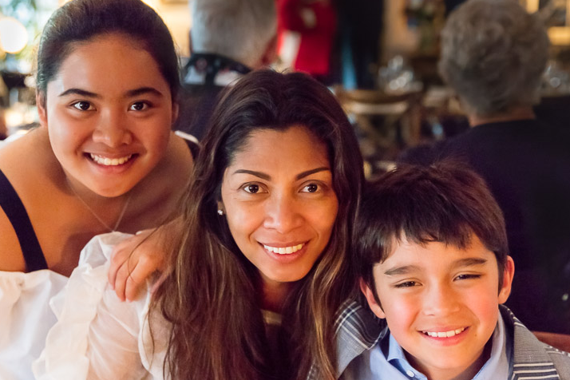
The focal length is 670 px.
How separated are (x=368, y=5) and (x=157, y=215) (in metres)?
6.36

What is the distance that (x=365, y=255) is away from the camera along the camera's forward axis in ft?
4.00

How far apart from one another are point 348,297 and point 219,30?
4.51ft

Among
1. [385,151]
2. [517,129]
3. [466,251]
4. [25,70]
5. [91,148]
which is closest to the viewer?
[466,251]

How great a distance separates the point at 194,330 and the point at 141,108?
459 mm

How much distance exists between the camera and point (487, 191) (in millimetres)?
1220

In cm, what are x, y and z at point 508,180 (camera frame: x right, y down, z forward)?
(55, -2, 168)

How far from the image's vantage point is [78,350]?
49.1 inches

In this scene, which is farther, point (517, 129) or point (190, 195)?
point (517, 129)

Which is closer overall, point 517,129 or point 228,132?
point 228,132

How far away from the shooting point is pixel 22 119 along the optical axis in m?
4.57

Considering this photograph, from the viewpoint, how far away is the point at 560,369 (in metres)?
1.15

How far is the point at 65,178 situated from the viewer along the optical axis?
1469mm

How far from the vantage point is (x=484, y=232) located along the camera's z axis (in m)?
1.13

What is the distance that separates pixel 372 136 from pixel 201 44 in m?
2.36

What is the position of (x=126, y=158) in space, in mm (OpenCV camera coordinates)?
(-324, -64, 1361)

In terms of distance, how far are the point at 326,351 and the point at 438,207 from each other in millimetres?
339

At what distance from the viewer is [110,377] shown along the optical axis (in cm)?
126

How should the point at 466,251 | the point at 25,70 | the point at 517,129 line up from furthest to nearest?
the point at 25,70
the point at 517,129
the point at 466,251

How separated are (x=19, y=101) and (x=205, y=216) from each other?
13.7 feet

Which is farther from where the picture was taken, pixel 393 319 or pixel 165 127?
pixel 165 127

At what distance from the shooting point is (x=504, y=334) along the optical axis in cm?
120

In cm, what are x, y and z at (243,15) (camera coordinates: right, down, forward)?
(-15, -62, 238)
